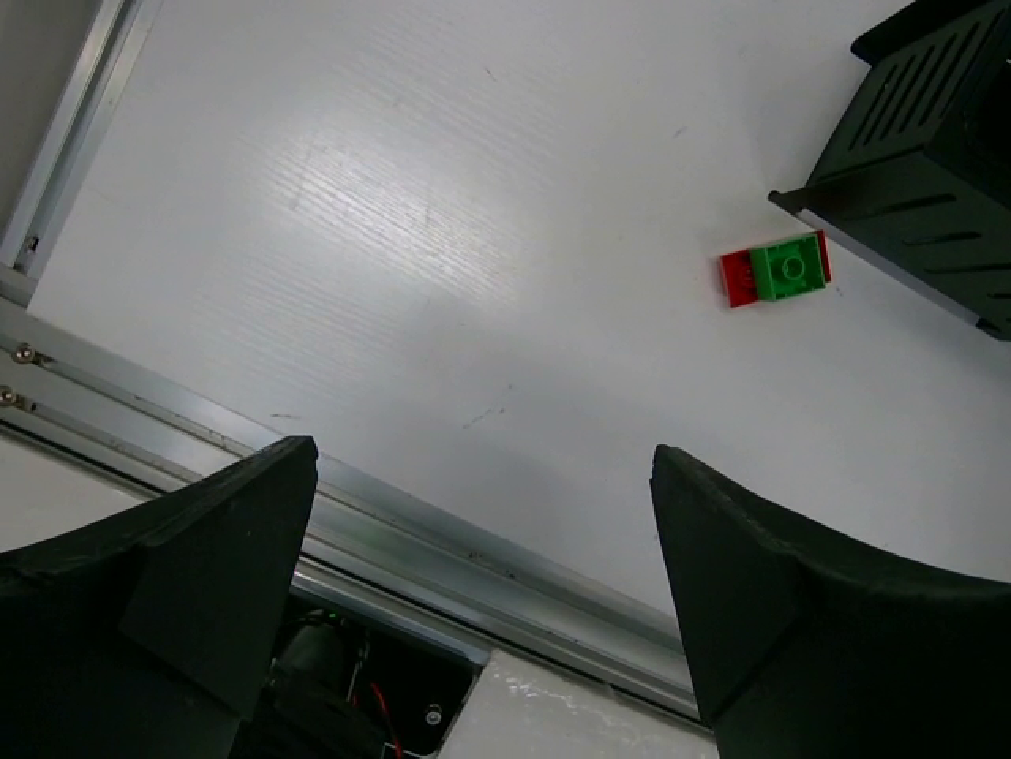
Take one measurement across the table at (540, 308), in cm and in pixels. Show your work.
Actual size ≈ 55.1 cm
Edge pixels: (32, 308), (931, 308)
Size in pixels = 931 - 32 = 899 px
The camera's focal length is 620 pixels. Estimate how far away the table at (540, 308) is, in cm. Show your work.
Depth = focal length * actual size / size in pixels = 620 * 55.1 / 899 = 38.0 cm
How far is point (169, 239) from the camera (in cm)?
35.5
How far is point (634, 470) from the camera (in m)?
0.397
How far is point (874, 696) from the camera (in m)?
0.060
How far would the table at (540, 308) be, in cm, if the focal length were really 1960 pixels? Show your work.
Depth = focal length * actual size / size in pixels = 1960 * 55.1 / 899 = 120.1 cm
